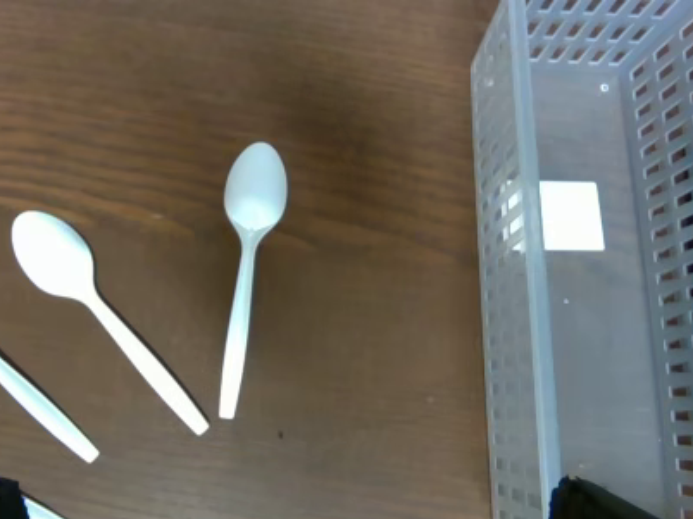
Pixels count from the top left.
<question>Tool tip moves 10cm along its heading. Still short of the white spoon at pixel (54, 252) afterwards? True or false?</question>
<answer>true</answer>
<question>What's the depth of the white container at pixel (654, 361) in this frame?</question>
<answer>33.3cm</answer>
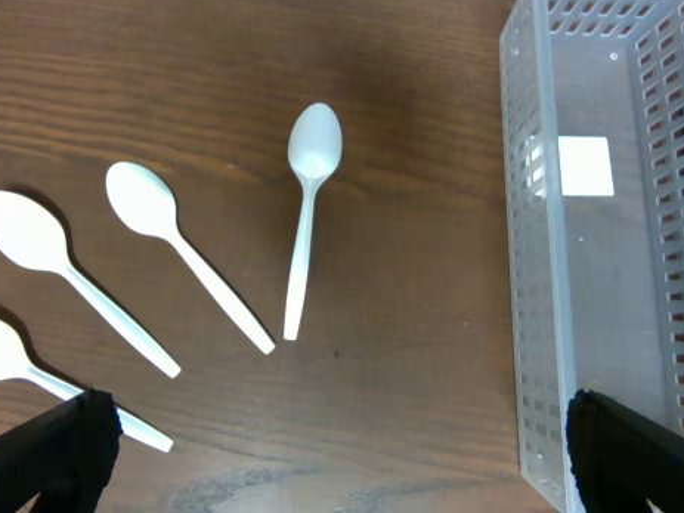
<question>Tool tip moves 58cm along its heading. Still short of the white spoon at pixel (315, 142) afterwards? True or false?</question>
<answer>false</answer>
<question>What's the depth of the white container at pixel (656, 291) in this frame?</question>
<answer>33.3cm</answer>
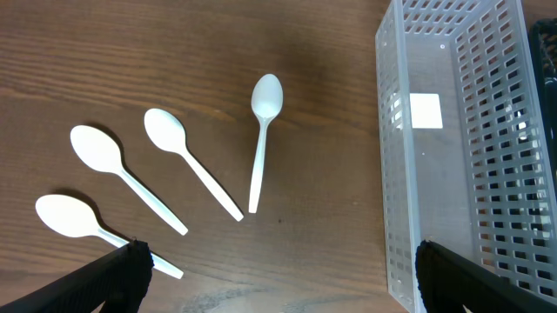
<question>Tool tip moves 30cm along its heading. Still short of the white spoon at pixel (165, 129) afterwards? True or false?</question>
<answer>false</answer>
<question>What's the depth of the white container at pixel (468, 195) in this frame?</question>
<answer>33.1cm</answer>
